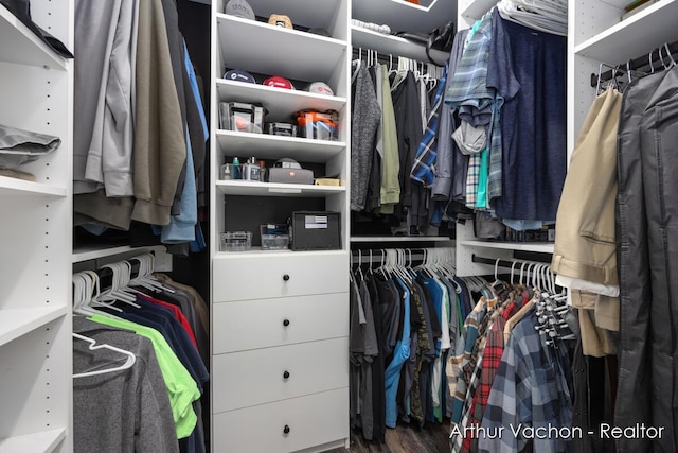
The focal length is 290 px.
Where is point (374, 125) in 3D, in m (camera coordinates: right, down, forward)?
(0.18, -0.51, 1.45)

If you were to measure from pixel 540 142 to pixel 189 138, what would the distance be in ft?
4.49

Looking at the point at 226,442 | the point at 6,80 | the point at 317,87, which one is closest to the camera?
the point at 6,80

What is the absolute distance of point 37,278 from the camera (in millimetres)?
617

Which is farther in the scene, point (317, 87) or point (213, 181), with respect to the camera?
point (317, 87)

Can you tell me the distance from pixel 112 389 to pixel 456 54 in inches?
67.6

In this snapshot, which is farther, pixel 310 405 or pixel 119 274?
pixel 310 405

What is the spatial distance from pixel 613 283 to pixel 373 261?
3.62ft

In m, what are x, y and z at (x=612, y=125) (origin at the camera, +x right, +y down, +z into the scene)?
(0.73, -0.27, 0.76)

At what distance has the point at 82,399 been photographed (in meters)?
0.67

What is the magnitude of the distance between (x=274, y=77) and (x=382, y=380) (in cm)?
158

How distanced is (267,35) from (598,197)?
1.41 meters

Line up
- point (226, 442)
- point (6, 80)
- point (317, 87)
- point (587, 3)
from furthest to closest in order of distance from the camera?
point (317, 87), point (226, 442), point (587, 3), point (6, 80)

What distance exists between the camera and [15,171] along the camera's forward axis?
57 centimetres

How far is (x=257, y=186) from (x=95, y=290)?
2.23ft

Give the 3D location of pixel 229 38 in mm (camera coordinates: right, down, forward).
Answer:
(-518, -885, 1353)

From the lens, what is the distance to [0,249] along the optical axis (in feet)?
1.94

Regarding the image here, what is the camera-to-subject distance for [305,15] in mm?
1585

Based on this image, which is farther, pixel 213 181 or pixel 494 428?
pixel 213 181

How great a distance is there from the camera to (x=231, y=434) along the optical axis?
1206 millimetres

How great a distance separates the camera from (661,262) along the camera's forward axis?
0.65 meters

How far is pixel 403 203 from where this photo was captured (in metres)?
1.50

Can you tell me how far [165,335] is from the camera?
910 mm
